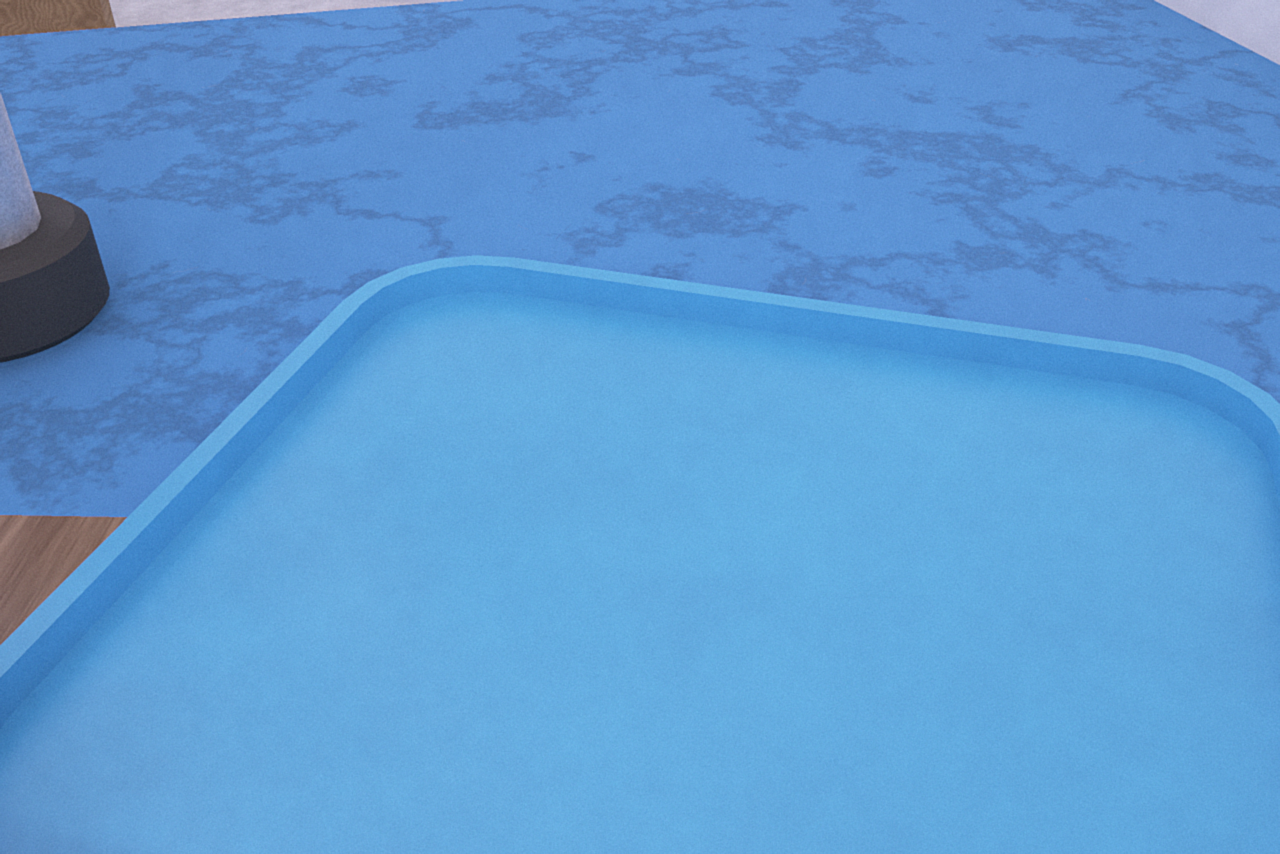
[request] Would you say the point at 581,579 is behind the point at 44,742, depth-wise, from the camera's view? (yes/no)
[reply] Yes.
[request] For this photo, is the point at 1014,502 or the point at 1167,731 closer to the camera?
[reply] point at 1167,731
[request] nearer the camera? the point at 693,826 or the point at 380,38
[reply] point at 693,826
